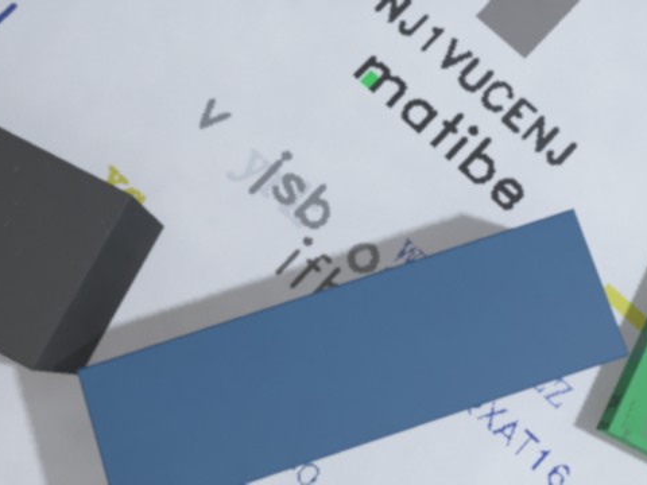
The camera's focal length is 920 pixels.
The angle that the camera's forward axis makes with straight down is 10 deg.
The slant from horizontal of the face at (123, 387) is 0 deg.
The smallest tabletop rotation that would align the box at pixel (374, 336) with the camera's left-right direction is 18 deg.
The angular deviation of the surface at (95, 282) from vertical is 0 deg.
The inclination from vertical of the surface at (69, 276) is 90 deg.
